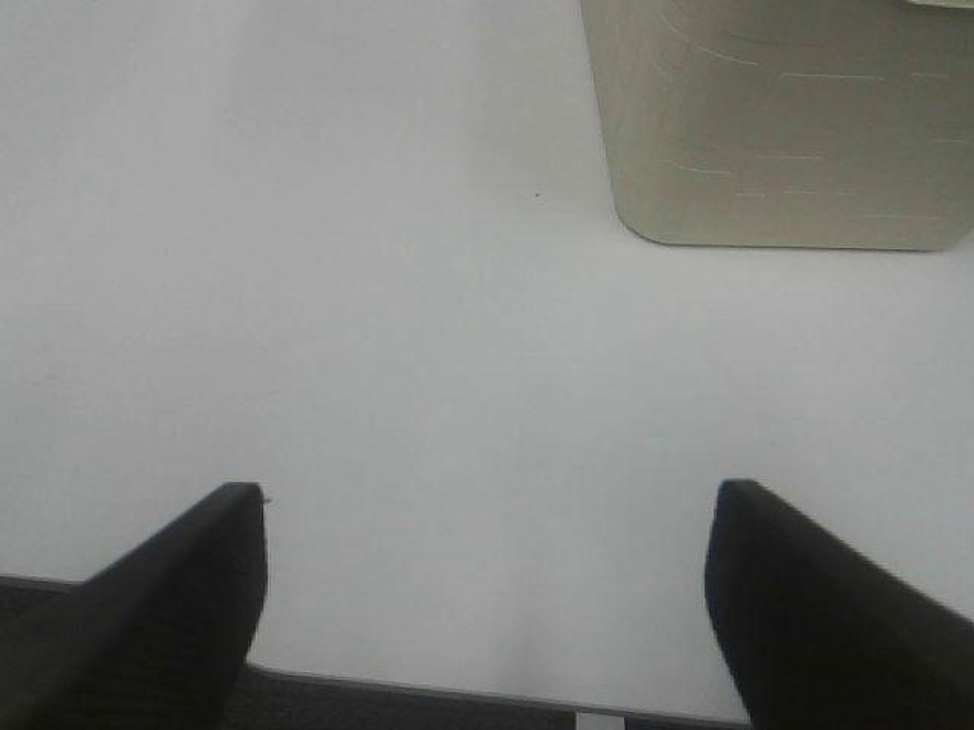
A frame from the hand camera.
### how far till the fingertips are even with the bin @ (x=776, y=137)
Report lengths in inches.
10.8 in

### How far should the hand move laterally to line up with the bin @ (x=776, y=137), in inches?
Right: 5.7 in

